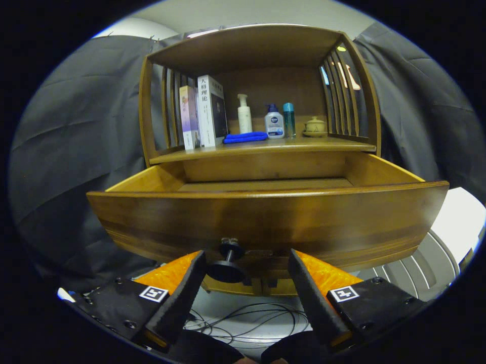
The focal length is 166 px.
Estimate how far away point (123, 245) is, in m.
0.210
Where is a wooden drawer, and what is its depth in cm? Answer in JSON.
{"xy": [267, 216], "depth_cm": 13.6}
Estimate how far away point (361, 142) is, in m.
0.318
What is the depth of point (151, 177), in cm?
34.6
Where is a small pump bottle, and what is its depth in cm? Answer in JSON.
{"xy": [274, 123], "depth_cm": 50.4}
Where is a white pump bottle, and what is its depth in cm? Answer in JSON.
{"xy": [244, 115], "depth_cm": 51.1}
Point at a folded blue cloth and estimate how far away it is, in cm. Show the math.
Position in the image: (245, 137)
Endpoints: (223, 140), (267, 135)
Size in the image = √((267 - 223)² + (140 - 135)²) = 44 px
Real size ≈ 13.7 cm
Distance = focal length × real size / size in the image = 166 × 13.7 / 44 = 51.7 cm
